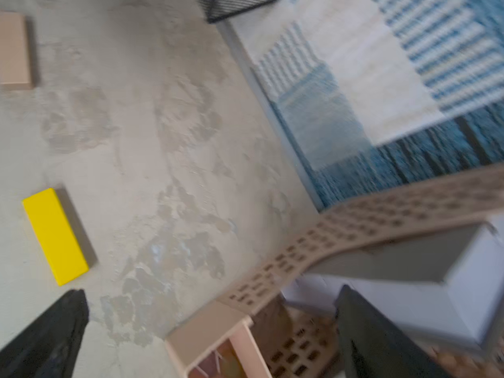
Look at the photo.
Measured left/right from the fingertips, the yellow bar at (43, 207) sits 17.7 cm to the left.
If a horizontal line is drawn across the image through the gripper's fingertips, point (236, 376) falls below it.
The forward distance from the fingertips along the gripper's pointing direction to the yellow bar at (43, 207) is 16.6 cm.
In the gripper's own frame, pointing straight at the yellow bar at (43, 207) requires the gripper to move down.
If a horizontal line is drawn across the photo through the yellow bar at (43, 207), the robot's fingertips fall below it.
